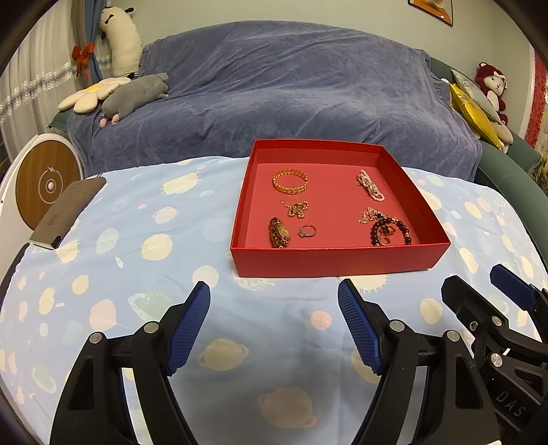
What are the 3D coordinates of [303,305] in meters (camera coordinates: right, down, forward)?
(0.028, 0.073, 0.197)

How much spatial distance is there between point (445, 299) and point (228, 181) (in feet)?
1.079

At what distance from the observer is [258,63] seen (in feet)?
2.870

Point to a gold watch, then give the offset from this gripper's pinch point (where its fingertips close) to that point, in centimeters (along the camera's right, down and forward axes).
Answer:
(279, 233), offset (0.5, -3.1, 11.3)

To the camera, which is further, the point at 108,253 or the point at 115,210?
the point at 115,210

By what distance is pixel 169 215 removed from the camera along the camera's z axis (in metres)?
0.284

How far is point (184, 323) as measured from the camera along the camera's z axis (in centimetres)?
7.9

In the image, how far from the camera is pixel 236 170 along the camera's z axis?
0.359m

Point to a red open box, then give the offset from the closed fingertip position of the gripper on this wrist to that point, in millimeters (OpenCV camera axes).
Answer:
[338, 263], offset (62, -2, 69)

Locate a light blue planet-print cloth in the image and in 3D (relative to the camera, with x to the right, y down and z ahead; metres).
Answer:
[136,274], at (-0.167, 0.053, 0.213)

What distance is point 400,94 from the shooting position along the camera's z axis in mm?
863

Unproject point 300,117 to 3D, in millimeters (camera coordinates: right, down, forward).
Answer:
(93, -421, 714)

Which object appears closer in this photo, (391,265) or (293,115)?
(391,265)

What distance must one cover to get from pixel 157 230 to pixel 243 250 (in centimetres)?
15.7

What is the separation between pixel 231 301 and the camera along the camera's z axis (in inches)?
7.85

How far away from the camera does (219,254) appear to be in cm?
23.8

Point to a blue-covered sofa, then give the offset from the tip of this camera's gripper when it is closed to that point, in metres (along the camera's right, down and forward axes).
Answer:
[274,96], offset (-0.004, -0.608, 0.648)

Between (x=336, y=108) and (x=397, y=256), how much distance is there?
2.414ft

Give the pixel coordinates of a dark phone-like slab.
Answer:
(67, 212)

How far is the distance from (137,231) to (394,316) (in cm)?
34.4

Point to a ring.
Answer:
(307,231)

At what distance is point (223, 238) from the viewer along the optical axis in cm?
25.5

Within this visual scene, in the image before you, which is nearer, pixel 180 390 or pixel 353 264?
pixel 180 390
